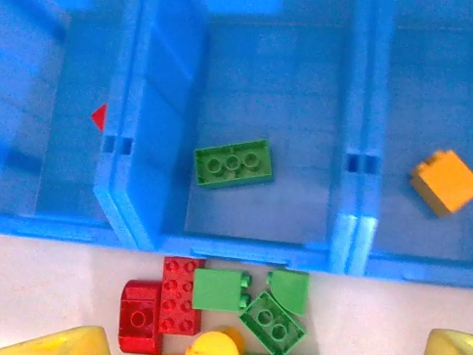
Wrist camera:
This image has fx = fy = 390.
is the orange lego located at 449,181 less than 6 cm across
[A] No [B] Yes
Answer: [B] Yes
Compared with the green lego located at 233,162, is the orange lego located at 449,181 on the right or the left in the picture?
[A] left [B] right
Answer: [B] right
